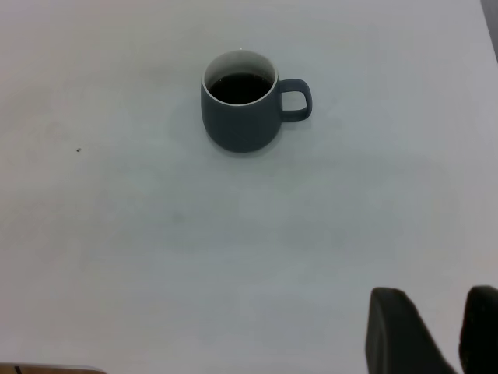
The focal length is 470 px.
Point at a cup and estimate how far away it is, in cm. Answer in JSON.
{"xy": [238, 125], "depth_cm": 51.8}
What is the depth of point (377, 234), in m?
0.530
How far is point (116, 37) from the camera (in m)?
0.679
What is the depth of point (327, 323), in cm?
48.3
